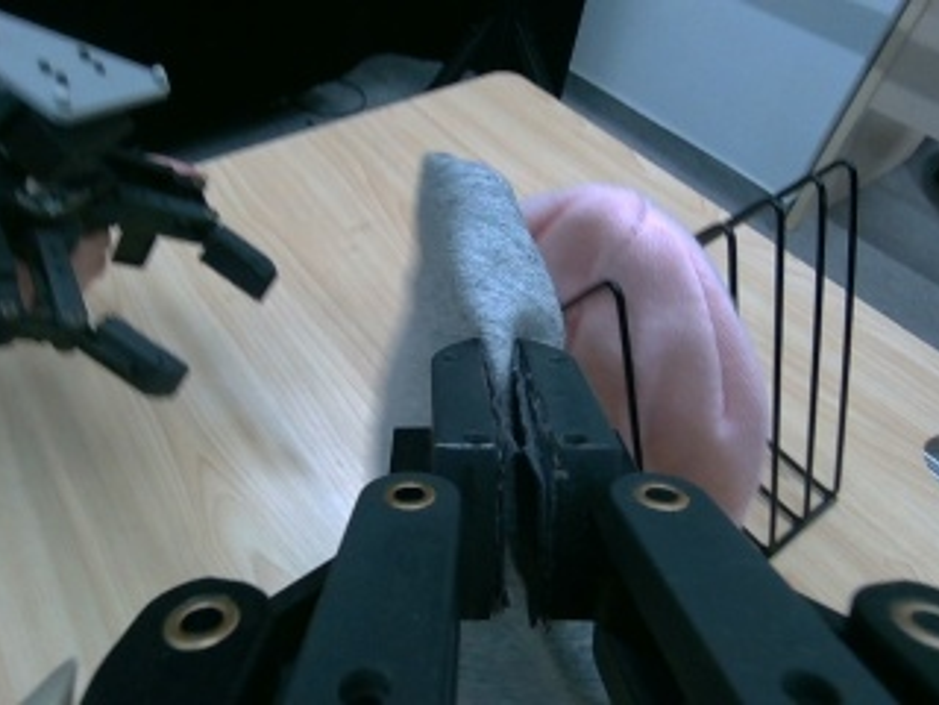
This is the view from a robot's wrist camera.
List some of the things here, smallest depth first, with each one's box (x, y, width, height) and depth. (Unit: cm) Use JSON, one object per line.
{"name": "pink plush cloth", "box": [522, 185, 247, 338], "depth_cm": 22.6}
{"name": "black wire rack", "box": [563, 162, 294, 393], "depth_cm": 48.4}

